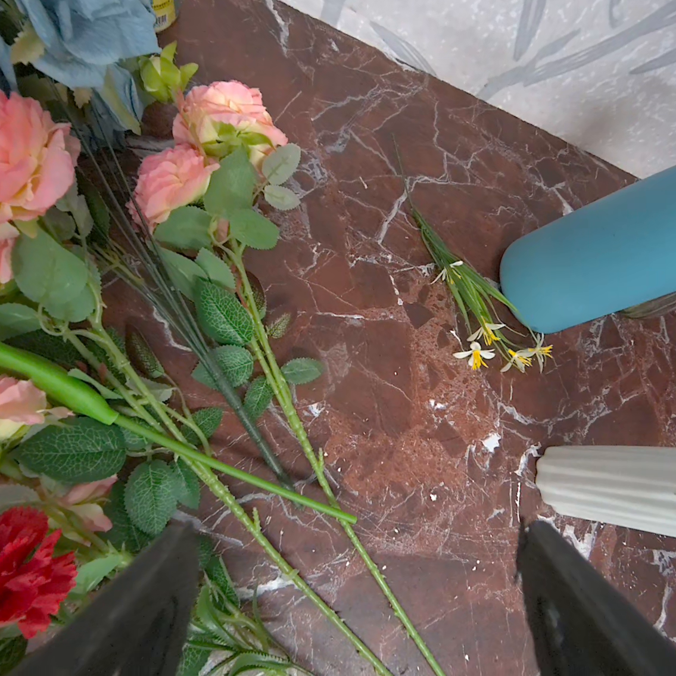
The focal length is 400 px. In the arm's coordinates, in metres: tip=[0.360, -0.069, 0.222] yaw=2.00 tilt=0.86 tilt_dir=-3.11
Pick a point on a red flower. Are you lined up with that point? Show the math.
Red flower: at (5, 582)
Where the gripper would land if lowered straight down: (234, 483)
Offset right in the image ≈ -0.097 m
Offset up in the image ≈ -0.026 m
Image right, in the arm's axes = (cos(yaw), sin(yaw)) = (cos(2.00), sin(2.00)) = (-0.416, 0.909)
Image up, in the arm's axes = (-sin(yaw), cos(yaw)) = (-0.909, -0.416)
Move = offset right × image right + offset up × image up = -0.097 × (-0.416, 0.909) + (-0.026) × (-0.909, -0.416) = (0.064, -0.077) m
New position = tip + move = (0.360, -0.069) + (0.064, -0.077) = (0.424, -0.146) m
Distance to move = √(0.064² + (-0.077)²) = 0.100 m
Lined up (within 0.02 m)? 0.100 ≥ 0.02, so no
